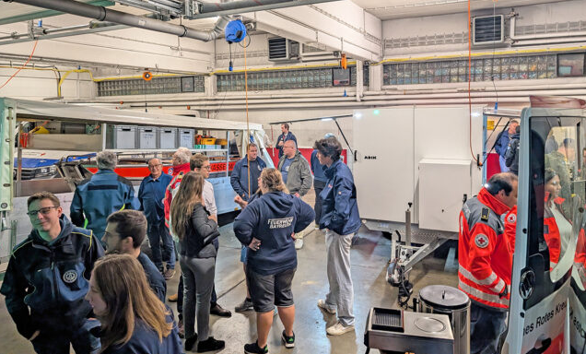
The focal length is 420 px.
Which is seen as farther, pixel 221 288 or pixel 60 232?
pixel 221 288

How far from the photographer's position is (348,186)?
3.87 metres

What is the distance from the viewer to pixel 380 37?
9.97 m

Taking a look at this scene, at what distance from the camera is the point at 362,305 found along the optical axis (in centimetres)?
456

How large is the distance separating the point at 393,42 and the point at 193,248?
826 centimetres

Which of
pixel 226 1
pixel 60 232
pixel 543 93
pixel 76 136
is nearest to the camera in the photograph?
pixel 60 232

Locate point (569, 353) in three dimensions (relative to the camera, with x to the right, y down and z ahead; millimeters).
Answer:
(1538, 980, 2328)

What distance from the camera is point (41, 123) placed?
6.02 meters

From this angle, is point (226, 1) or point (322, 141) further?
point (226, 1)

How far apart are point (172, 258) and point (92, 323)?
2.84 meters

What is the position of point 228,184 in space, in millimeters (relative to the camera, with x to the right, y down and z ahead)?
(-1213, 146, 7828)

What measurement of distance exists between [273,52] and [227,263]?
684 centimetres

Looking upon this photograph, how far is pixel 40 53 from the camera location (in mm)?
6965

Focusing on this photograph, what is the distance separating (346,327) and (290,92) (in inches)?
316

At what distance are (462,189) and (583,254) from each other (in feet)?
9.13

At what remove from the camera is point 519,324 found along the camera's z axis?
72.6 inches

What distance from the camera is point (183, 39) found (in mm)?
10734

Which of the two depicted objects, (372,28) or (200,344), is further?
(372,28)

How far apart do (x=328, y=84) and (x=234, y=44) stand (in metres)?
3.11

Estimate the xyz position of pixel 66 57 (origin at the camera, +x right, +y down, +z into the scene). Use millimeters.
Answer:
(-3965, -2091, 7348)

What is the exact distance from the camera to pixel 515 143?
6.25 meters

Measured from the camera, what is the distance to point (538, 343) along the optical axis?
2002 millimetres

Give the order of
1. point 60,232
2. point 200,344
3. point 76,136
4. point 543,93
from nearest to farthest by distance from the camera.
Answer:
point 60,232 → point 200,344 → point 76,136 → point 543,93
